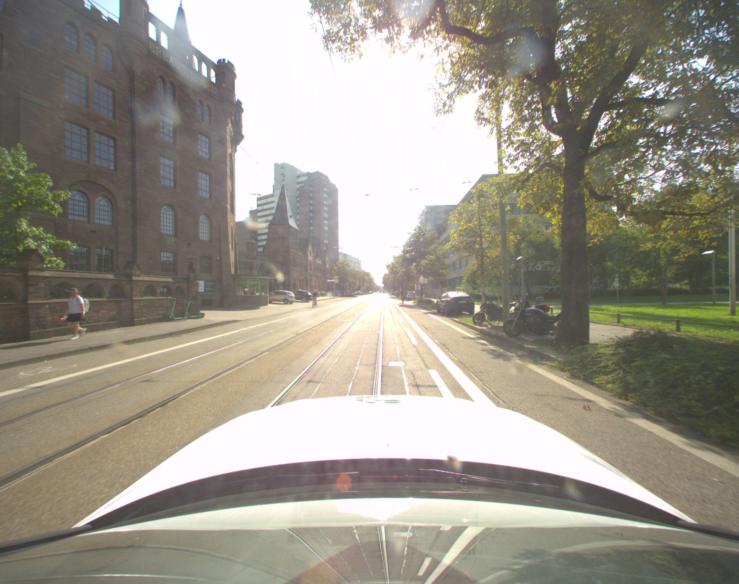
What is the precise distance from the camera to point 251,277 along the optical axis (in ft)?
92.1

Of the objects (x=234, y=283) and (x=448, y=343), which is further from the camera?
(x=234, y=283)

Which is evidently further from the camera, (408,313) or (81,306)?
(408,313)

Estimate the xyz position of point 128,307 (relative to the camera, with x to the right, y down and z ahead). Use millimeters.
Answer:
(-10710, 748, 12008)

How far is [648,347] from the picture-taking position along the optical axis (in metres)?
4.72

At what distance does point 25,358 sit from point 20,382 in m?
2.63

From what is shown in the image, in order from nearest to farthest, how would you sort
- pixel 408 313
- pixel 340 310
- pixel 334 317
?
pixel 334 317, pixel 408 313, pixel 340 310

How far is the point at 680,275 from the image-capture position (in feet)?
104

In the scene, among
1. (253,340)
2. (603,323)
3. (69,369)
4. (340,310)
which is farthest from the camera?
(340,310)

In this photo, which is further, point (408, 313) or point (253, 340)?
point (408, 313)

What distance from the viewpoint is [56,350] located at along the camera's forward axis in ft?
24.3

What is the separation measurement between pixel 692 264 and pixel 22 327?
50674 mm

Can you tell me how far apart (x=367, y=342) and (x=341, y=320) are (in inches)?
263

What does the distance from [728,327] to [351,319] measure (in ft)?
45.6

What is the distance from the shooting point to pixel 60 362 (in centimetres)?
658

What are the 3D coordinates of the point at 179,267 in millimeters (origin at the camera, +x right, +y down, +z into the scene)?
(-16197, -1903, 22943)

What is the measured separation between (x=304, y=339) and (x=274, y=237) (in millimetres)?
40266

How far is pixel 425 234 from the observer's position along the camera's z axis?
113ft

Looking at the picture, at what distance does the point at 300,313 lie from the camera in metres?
20.9

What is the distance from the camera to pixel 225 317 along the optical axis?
17475 mm

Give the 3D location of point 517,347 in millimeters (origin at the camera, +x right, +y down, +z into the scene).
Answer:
(4068, 1606, 7888)

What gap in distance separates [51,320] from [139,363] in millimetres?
6311

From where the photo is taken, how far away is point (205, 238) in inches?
991
